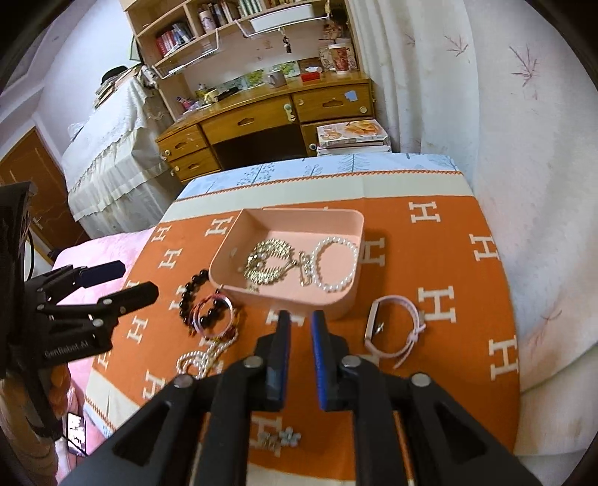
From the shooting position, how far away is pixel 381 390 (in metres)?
0.061

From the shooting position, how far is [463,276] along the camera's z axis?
22.9cm

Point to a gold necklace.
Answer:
(267, 259)

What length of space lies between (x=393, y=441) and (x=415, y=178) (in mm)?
408

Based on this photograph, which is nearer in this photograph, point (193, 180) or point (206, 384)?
point (206, 384)

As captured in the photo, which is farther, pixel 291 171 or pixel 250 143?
pixel 250 143

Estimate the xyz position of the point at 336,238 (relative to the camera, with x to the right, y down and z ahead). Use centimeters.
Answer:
(4.9, -2.6, 30.7)

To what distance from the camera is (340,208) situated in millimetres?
352

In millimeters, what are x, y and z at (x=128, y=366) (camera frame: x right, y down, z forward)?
(-283, 180, 265)

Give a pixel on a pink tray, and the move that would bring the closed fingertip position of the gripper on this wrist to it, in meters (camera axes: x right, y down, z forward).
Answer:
(351,299), offset (0.051, 0.006, 0.100)

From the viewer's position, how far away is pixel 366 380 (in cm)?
6.7

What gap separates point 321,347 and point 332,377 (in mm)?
18

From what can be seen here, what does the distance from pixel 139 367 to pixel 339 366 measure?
0.348 metres

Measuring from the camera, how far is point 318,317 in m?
0.116

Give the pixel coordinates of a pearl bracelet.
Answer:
[336, 269]

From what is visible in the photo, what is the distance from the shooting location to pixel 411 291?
24.0 cm

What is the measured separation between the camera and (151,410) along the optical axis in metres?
0.048

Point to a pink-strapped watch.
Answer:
(392, 325)

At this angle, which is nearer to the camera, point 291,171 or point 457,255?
point 457,255

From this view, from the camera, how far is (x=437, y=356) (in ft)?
0.617

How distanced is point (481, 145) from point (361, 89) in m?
0.750
